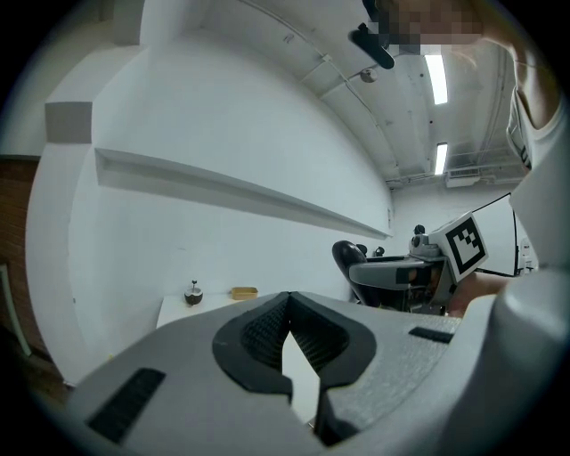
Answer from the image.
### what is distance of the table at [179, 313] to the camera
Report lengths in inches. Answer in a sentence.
Measured from the camera, the table at [179, 313] is 18.4 in away.

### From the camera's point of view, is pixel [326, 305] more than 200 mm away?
No.

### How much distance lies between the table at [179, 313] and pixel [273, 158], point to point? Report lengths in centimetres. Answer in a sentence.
Measured in 3D, the distance from the table at [179, 313] to pixel [273, 158] is 109.2 cm.

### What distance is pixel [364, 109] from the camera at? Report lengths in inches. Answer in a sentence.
The distance from the camera to pixel [364, 109] is 59.0 in.

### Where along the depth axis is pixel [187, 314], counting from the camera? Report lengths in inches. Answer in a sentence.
The z-distance from the camera to pixel [187, 314] is 18.7 in.

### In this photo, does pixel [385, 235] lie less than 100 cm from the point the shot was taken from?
No.

